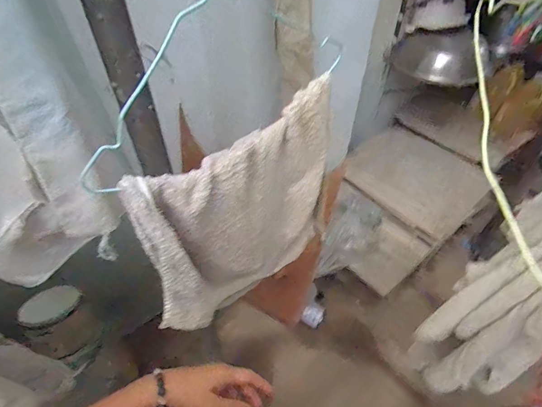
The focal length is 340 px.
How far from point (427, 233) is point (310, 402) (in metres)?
0.900

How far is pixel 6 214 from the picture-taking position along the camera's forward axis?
374 millimetres

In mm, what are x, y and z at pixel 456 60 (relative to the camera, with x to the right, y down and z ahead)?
(852, -653, 1625)

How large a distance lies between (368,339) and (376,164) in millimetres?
939

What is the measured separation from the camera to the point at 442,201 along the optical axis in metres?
1.601

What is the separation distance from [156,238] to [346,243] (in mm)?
1193

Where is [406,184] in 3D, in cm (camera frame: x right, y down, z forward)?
(69.0, -9.5, 175.5)

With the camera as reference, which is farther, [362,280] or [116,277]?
[362,280]

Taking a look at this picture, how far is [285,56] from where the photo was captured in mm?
947

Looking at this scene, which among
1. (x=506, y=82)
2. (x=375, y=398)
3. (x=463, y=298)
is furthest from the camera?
(x=506, y=82)

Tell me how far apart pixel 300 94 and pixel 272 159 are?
3.64 inches

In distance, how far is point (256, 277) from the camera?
0.676 m

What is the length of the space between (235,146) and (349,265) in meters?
1.143

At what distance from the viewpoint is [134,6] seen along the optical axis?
1.364 feet

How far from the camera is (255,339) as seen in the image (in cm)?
144.3

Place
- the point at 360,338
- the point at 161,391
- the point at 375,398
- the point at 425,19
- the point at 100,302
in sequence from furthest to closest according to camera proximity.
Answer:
1. the point at 425,19
2. the point at 360,338
3. the point at 375,398
4. the point at 100,302
5. the point at 161,391

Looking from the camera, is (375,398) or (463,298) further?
(375,398)

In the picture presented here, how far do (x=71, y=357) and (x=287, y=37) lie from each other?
1087 mm

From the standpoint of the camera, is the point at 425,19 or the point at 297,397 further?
the point at 425,19

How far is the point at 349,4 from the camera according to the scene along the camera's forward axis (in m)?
1.226

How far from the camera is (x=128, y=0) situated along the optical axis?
15.76 inches

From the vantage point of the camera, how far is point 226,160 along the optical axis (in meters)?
0.434

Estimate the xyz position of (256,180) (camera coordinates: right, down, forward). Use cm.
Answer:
(-2.1, -3.1, 48.1)
